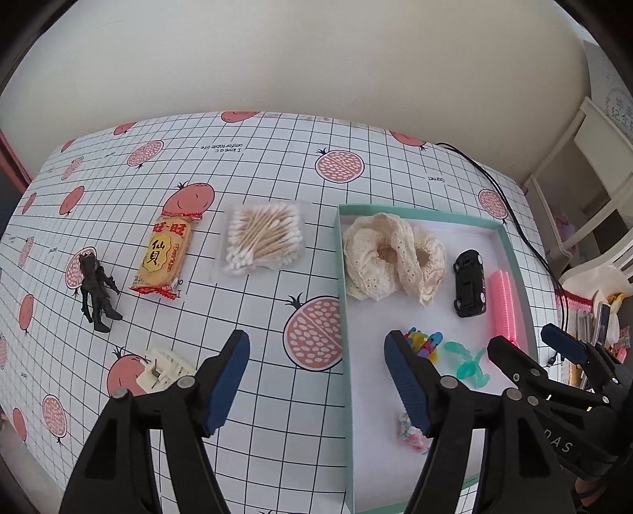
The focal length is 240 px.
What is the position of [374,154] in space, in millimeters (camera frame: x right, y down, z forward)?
(84, -168, 312)

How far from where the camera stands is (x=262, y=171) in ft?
0.923

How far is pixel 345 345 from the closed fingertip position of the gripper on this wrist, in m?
0.059

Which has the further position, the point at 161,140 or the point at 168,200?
the point at 161,140

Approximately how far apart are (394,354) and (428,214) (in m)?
0.196

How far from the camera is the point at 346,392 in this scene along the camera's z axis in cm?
17.9

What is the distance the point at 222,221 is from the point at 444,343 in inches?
10.28

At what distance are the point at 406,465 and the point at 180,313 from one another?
25.4 centimetres

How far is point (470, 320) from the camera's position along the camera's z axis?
0.217m

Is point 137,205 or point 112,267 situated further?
point 137,205

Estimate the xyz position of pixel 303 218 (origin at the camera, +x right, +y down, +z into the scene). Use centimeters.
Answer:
(-1.3, -5.7, 25.5)

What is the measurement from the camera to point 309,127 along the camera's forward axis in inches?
12.86

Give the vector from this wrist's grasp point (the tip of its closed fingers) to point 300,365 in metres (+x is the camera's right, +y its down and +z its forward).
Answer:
(-0.012, 0.045, 0.063)

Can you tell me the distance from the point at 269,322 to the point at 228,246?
0.078 metres

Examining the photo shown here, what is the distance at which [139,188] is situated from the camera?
262 mm

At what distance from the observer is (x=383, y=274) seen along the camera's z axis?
0.643 ft

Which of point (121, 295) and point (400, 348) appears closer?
point (400, 348)

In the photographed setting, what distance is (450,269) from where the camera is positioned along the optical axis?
9.43 inches

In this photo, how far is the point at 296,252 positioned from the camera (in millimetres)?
226

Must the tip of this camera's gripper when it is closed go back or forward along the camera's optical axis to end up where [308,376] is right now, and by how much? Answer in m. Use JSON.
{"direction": "forward", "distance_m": 0.060}

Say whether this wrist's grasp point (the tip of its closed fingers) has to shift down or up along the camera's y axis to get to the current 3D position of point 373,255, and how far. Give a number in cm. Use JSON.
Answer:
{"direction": "up", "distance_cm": 4.9}

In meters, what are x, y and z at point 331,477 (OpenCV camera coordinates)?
(0.014, 0.176, 0.153)

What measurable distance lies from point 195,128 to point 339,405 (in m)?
0.439

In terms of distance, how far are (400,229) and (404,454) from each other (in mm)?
202

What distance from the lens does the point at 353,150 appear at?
1.025 feet

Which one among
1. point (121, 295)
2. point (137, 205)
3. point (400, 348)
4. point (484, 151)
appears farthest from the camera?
point (484, 151)

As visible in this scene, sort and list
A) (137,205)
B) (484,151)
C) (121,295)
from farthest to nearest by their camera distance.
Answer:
(484,151) → (137,205) → (121,295)
